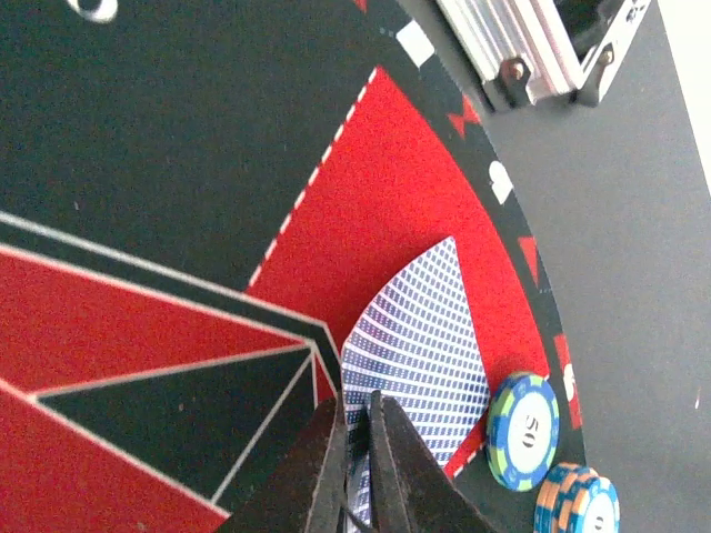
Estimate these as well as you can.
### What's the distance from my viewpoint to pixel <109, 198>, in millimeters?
84 millimeters

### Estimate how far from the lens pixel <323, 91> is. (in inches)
4.6 inches

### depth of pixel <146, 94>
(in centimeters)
8.9 centimeters

